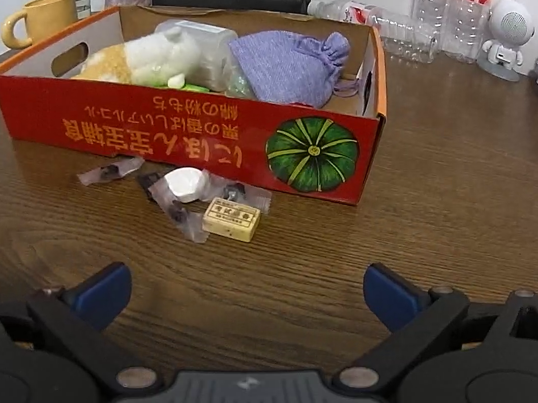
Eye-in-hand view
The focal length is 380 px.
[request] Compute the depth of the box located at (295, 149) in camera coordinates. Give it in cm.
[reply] Approx. 23.9 cm.
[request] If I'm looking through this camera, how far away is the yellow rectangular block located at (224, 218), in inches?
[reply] Approx. 9.0 in.
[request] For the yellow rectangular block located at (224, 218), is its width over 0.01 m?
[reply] Yes.
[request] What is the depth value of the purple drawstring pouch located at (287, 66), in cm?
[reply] Approx. 33.0 cm.
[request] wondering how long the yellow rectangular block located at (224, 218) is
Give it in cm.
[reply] Approx. 3.3 cm.
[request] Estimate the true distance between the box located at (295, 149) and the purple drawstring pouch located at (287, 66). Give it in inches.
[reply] Approx. 4.8 in.
